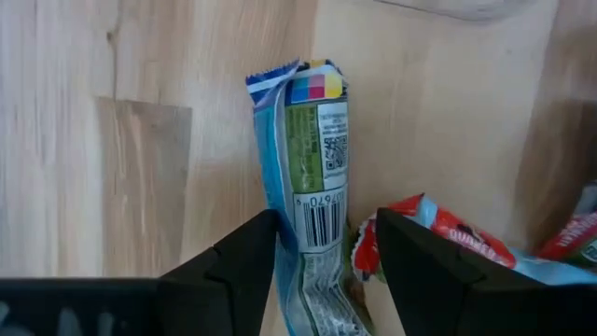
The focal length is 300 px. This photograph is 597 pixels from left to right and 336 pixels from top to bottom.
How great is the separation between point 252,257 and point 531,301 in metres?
0.054

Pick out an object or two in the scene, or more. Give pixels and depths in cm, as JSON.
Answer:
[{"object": "blue bar", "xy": [312, 187], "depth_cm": 9.9}, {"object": "red bar", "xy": [474, 240], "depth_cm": 10.6}]

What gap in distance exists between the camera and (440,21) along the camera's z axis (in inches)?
4.44

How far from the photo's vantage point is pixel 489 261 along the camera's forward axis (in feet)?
0.219

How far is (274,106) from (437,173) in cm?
7.0

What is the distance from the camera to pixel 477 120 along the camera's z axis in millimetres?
117

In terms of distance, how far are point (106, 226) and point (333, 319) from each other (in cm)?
10.1

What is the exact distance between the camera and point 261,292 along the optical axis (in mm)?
84

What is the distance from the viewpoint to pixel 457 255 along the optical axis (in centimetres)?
6.9

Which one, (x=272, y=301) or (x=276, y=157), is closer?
(x=276, y=157)

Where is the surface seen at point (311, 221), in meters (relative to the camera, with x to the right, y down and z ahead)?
(0.003, 0.017, 0.101)

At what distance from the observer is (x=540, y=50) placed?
11.3cm

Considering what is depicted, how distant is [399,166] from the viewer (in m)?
0.119

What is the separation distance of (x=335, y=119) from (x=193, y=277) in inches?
2.43

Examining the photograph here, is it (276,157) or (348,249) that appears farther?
(348,249)

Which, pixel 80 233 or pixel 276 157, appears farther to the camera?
pixel 80 233

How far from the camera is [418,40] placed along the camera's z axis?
114 mm

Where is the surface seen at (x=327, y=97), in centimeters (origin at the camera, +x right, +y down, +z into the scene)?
(0.8, -2.3, 9.5)
